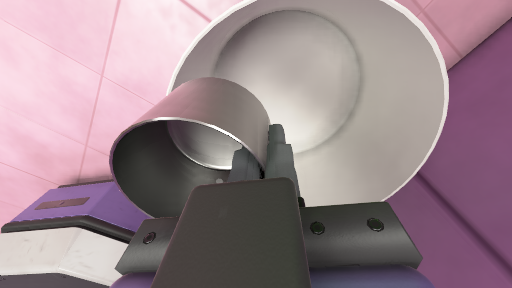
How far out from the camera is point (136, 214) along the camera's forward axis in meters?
0.478

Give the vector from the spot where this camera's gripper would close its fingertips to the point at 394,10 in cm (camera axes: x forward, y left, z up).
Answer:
(0.8, -11.0, 11.1)

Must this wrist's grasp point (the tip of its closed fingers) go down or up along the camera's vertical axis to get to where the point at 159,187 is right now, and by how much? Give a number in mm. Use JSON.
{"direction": "down", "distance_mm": 39}

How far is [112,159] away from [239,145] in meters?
0.102

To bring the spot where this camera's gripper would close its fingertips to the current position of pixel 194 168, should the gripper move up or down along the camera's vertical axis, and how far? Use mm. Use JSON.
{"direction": "down", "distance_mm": 28}

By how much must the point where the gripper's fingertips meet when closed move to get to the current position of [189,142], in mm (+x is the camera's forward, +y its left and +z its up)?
(33, 74, -2)

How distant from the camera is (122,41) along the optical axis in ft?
1.231

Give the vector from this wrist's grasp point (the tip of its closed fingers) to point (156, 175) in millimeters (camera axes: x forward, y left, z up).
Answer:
(2, 90, -29)

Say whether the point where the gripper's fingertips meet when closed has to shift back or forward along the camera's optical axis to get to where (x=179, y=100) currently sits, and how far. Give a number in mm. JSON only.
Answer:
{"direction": "back", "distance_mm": 46}

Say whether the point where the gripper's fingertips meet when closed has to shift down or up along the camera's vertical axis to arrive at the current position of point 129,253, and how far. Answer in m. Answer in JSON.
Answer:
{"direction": "down", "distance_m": 0.042}

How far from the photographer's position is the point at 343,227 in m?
0.062

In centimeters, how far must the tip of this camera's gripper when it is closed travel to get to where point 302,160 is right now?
32.1

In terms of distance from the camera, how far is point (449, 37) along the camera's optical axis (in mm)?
350

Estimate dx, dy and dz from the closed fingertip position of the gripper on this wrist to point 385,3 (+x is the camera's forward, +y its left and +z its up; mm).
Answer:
(3, -100, 114)

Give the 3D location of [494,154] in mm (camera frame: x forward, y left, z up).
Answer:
(261, -321, -14)

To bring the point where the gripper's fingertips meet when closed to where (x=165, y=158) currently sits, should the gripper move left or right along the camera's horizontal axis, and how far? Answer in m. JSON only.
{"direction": "left", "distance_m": 0.090}

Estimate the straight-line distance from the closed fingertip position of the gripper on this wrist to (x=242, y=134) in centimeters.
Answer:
5.6

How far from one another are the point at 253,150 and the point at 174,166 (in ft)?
0.360

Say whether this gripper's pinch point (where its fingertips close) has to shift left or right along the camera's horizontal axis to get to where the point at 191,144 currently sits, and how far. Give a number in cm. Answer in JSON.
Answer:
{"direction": "left", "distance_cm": 7.2}

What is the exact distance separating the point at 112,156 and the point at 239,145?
0.103 m
